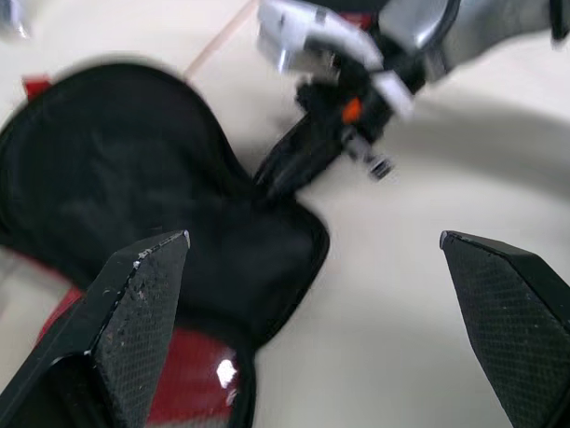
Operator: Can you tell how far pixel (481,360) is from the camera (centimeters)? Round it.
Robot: I'd estimate 8 cm.
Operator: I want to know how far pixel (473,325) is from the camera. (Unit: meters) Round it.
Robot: Roughly 0.09 m from the viewpoint.
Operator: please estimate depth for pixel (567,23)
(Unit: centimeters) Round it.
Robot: About 21 cm from the camera.
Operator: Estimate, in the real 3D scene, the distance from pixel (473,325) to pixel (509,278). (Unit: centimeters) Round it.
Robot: Just about 2 cm.
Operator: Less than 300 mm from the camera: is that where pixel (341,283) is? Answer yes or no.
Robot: yes
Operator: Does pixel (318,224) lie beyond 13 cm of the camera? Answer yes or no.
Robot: yes
